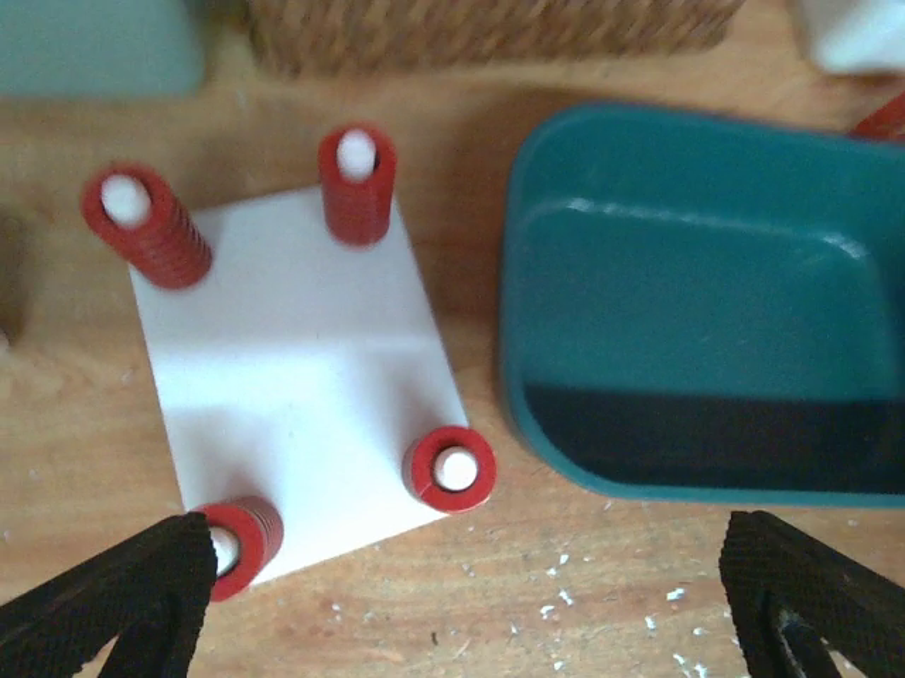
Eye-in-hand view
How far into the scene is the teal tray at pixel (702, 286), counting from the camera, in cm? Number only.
29.3
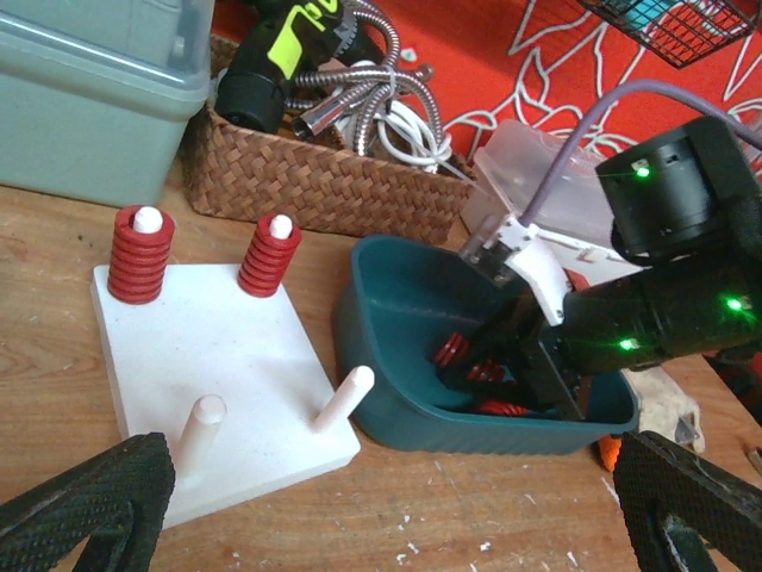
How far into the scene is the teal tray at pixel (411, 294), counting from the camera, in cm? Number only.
41.3
